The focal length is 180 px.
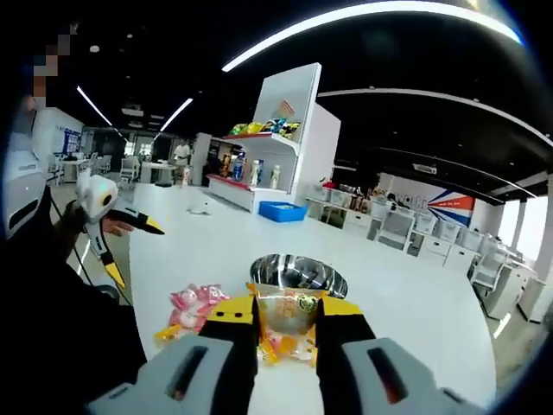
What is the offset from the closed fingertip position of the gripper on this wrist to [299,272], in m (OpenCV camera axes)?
(0.023, 0.096, 0.279)

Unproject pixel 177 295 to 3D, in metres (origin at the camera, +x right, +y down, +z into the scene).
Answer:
(-0.215, 0.175, 0.290)

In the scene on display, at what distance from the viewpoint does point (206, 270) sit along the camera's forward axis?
0.434 m

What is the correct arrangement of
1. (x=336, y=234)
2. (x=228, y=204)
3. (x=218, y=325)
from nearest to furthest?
(x=218, y=325), (x=336, y=234), (x=228, y=204)

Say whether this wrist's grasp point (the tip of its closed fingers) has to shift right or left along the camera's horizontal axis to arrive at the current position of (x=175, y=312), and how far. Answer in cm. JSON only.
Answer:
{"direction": "left", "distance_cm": 20.9}

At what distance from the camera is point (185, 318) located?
233 mm

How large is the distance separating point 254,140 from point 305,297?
52.49 inches

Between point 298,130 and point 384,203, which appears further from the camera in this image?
point 384,203

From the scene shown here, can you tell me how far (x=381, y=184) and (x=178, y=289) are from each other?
8.879 metres

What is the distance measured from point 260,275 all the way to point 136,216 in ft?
0.941

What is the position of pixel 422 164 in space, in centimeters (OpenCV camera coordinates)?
(479.8, -150.6, 484.9)

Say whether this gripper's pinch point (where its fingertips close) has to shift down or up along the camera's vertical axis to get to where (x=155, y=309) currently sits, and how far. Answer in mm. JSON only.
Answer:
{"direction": "down", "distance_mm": 137}

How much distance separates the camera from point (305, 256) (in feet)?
2.196

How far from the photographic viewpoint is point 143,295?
0.846 ft

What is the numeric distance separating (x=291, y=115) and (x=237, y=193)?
78.1cm

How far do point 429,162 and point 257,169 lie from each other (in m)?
6.212

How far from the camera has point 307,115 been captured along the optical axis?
4.215 ft

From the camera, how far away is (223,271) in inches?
17.68

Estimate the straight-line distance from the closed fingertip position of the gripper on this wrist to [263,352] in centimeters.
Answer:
19.5

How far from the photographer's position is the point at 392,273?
23.93 inches

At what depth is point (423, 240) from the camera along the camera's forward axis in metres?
1.743

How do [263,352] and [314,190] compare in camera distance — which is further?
[314,190]

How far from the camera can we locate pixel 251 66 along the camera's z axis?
236.1 cm

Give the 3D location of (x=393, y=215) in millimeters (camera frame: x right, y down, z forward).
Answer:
(1399, 98, 2042)

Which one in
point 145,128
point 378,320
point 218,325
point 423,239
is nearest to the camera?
point 218,325

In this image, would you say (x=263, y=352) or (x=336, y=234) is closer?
(x=263, y=352)

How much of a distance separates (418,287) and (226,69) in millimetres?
3243
